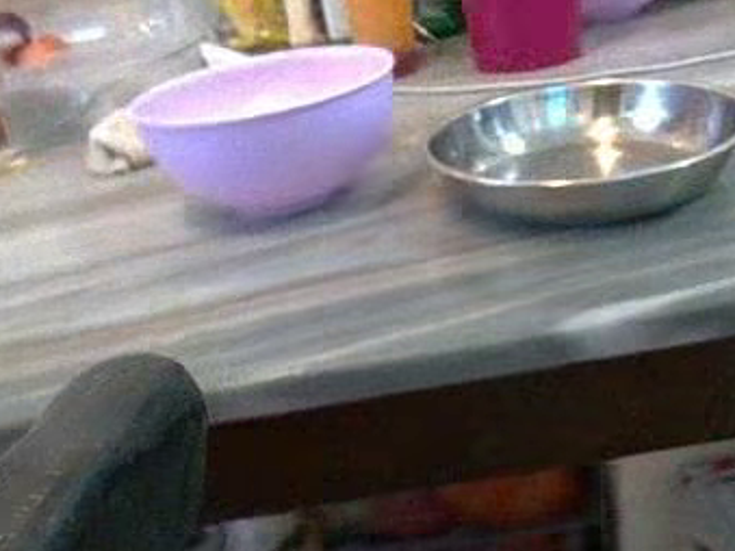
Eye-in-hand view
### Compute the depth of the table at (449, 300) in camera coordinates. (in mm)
360 millimeters or so.

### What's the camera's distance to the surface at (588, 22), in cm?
77.6 centimeters.

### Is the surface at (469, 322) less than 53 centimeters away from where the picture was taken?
Yes.

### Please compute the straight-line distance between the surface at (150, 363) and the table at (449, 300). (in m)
0.269 meters or so.

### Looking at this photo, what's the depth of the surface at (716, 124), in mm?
Approximately 433 millimeters.

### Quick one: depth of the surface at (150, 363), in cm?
About 9.7 centimeters.

